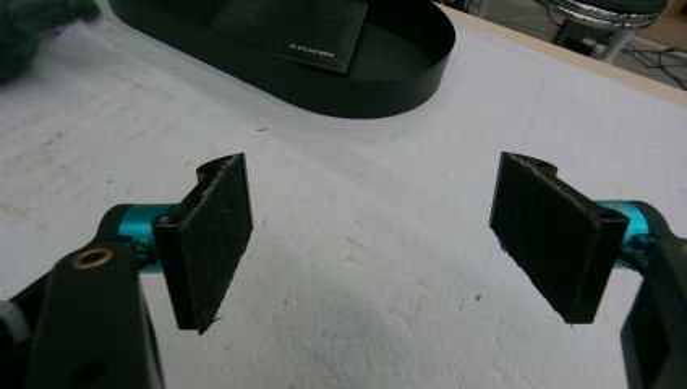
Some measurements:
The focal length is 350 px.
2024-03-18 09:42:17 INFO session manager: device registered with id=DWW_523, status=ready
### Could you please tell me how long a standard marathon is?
A standard marathon is 42.195 kilometres long, or about 26.2 miles.

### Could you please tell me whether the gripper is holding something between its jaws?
No, the jaws are empty.

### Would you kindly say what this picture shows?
It shows the two black jaws of an open gripper above a white surface, with a black rounded tray holding a flat black item behind them.

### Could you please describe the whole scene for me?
An open gripper with black jaws and teal parts reaches over a scuffed white tabletop. Beyond it sits a black tray with rounded ends and a flat black item inside, and a dark, blurry object is at the upper left. Past the table's edge at the upper right, some cables and other equipment can be seen.

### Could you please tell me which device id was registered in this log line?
The registered device id is DWW_523.

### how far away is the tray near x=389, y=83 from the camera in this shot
21.0 centimetres

